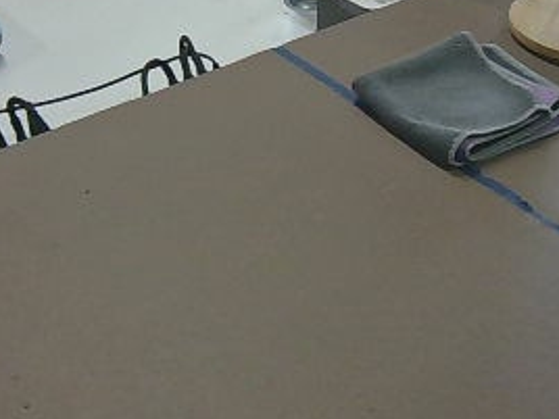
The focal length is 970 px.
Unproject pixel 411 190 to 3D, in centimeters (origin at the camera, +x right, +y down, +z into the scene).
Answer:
(8.6, -1.2, 62.9)

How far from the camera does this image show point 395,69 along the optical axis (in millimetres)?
712

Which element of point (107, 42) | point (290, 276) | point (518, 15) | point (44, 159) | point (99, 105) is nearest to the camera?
point (290, 276)

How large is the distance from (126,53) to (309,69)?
11.39 inches

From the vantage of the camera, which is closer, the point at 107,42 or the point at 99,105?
the point at 99,105

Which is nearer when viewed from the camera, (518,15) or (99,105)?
(518,15)

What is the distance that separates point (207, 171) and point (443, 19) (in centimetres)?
28.9

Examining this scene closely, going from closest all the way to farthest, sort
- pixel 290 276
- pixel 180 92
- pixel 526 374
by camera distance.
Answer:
pixel 526 374
pixel 290 276
pixel 180 92

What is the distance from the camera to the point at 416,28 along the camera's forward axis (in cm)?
80.7

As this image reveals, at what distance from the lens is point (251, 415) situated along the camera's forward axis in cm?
48.4

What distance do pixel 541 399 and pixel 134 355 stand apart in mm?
212

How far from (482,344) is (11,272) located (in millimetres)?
270

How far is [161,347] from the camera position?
0.52m

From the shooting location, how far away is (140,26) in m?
1.02

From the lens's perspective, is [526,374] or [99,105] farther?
[99,105]

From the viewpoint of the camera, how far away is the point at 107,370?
0.51 metres

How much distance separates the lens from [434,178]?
64.2 cm

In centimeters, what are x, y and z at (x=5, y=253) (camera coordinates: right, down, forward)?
(-16.0, 2.5, 58.2)

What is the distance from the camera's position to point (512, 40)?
2.581 ft

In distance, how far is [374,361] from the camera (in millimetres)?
512

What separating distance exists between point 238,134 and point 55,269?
17.3cm

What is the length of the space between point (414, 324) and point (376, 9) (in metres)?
0.38

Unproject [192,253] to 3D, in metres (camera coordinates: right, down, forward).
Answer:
(-0.051, 0.026, 0.581)
